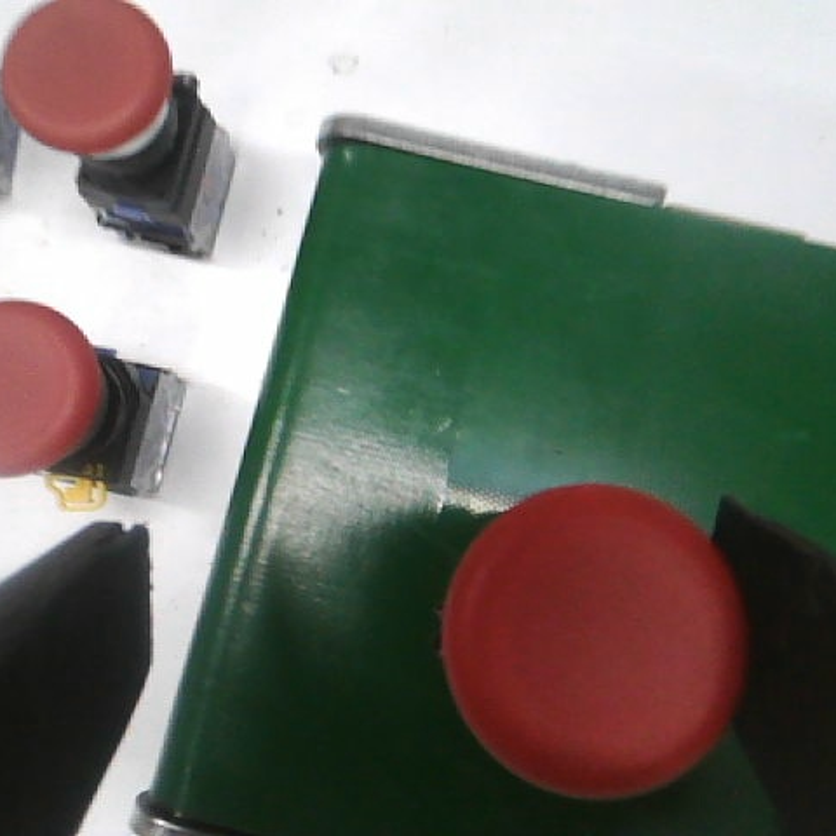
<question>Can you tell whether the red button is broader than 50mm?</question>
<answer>No</answer>
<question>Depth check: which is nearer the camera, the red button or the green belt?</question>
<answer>red button</answer>
